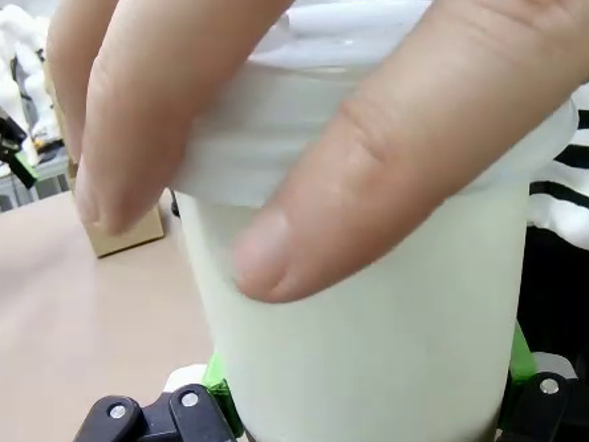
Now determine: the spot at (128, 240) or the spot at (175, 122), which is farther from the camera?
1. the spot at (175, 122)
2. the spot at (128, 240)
2

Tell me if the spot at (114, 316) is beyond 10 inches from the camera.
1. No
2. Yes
2

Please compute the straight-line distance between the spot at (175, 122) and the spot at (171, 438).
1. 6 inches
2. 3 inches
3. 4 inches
2

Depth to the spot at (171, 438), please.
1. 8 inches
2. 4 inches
2

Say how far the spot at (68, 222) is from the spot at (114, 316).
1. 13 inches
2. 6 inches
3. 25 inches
1

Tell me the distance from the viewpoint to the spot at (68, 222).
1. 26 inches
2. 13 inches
1

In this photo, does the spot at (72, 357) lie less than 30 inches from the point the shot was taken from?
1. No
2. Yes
2

